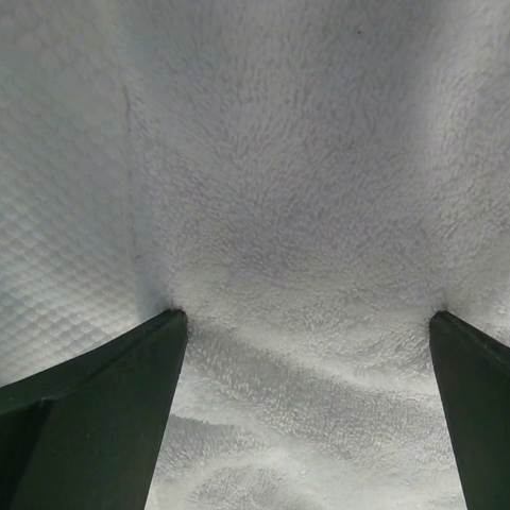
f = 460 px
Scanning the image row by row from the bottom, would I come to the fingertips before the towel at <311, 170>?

yes

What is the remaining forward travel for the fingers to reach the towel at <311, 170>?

1.3 centimeters

